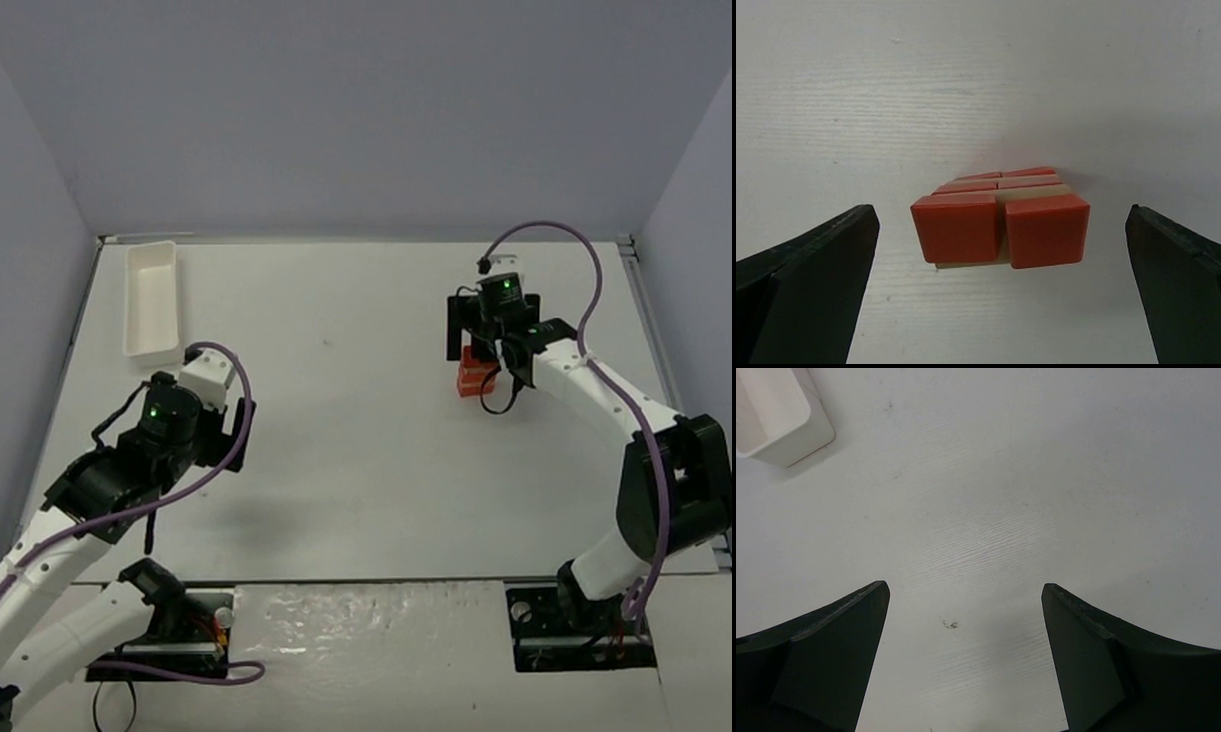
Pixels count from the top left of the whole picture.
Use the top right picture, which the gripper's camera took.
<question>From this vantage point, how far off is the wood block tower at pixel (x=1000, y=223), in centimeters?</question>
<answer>16.6 cm</answer>
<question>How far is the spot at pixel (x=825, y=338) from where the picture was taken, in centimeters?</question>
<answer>11.3 cm</answer>
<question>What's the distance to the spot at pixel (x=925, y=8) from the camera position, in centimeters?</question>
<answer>25.4 cm</answer>
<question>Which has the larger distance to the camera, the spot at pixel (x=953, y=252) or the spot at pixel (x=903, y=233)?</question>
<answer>the spot at pixel (x=903, y=233)</answer>
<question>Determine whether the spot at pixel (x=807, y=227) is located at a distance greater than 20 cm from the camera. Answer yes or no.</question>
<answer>yes</answer>
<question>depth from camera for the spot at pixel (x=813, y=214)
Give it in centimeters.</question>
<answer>27.2 cm</answer>
